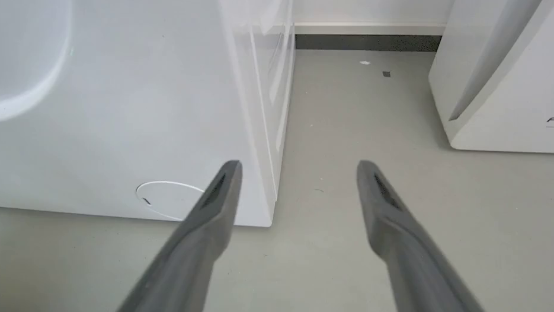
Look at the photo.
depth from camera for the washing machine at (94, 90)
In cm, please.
24 cm
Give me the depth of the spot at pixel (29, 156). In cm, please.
34 cm
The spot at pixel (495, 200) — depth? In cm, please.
46 cm
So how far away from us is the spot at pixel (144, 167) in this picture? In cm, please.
33 cm
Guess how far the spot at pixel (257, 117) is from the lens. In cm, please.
29 cm
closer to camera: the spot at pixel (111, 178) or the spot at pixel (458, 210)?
The spot at pixel (111, 178)
